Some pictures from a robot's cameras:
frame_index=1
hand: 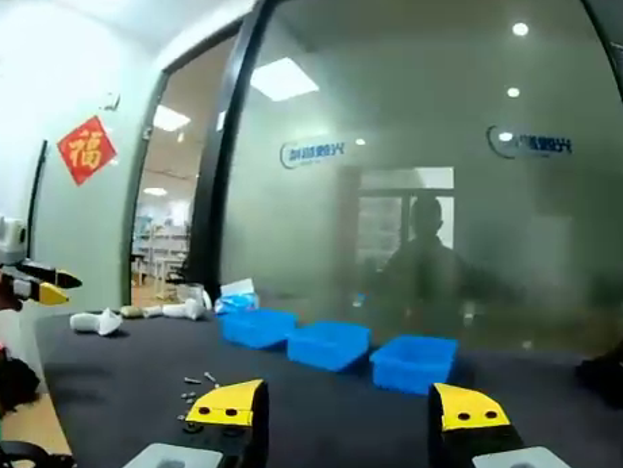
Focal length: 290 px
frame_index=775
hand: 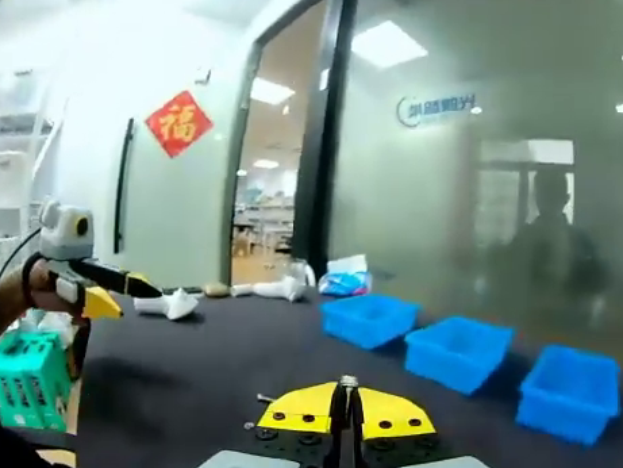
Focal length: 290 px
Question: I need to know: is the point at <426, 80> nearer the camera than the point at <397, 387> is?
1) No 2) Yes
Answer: 1

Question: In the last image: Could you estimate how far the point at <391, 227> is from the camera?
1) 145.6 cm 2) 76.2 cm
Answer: 2

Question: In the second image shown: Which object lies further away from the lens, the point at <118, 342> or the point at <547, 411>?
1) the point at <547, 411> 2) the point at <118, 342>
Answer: 2

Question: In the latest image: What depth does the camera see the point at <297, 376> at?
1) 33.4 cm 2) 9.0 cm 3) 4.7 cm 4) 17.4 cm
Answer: 1

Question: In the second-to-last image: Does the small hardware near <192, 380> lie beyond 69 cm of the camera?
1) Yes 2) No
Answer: 2

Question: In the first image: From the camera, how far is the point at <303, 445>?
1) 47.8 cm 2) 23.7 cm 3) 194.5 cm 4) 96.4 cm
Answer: 2

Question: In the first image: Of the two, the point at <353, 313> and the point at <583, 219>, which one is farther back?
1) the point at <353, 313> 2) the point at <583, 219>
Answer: 1

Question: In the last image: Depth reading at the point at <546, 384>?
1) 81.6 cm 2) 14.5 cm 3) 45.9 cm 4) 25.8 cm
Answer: 4

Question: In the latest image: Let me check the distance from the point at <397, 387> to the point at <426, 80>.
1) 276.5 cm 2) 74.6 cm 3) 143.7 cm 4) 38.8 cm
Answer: 2

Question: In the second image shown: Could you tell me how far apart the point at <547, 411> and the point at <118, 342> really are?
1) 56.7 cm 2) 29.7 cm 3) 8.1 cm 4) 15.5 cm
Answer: 1

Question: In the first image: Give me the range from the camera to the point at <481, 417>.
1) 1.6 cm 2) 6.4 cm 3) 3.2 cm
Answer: 2

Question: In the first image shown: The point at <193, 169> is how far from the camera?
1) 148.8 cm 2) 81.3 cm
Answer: 1

